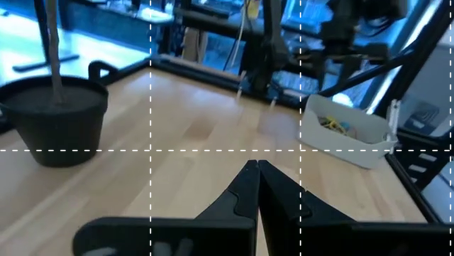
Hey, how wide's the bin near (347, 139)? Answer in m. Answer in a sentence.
From the image, the width of the bin near (347, 139) is estimated at 0.193 m.
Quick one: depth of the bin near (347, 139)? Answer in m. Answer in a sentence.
As far as I can tell, the bin near (347, 139) is 0.486 m from the camera.
